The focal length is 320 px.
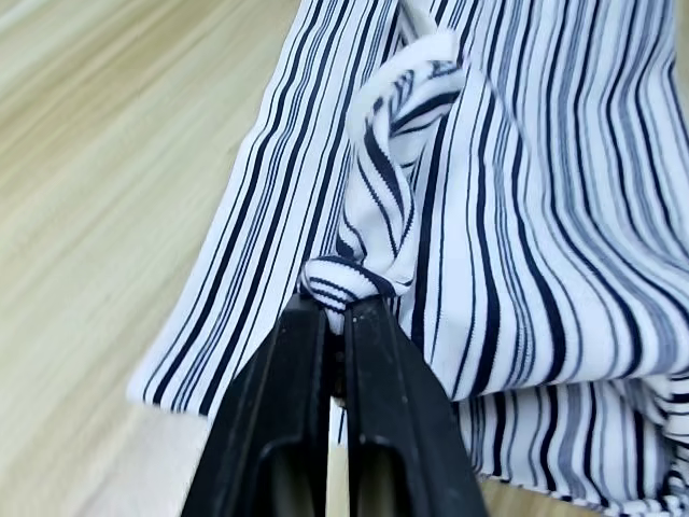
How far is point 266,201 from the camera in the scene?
0.17 metres

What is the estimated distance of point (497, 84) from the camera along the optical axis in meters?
0.19

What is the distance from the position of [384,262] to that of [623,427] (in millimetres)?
112

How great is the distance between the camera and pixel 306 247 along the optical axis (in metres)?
0.15

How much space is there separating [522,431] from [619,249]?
3.77 inches

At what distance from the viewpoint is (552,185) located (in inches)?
6.38

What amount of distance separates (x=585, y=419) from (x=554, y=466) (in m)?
0.02

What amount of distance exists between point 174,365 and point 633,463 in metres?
0.18

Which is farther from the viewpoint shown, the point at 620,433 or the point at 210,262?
the point at 210,262

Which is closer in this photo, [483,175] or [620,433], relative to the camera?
[620,433]

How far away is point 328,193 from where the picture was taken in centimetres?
16.4

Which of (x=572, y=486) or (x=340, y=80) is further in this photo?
(x=340, y=80)

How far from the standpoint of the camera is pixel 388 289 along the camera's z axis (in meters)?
0.08

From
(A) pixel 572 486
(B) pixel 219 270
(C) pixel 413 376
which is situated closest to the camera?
(C) pixel 413 376

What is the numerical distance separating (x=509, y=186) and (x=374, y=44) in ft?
0.41

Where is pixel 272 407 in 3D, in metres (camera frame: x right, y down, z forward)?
(-0.013, 0.022, 0.055)

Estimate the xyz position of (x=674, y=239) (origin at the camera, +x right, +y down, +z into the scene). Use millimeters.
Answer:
(155, -18, 153)

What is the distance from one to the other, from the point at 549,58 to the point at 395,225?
0.20m

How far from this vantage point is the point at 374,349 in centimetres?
6.5

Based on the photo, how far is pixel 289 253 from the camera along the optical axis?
15.3 centimetres

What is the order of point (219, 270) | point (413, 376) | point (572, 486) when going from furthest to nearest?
point (219, 270) → point (572, 486) → point (413, 376)

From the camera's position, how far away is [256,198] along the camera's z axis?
0.17 metres

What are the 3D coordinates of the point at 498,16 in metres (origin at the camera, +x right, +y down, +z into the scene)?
(0.098, -0.169, 0.210)
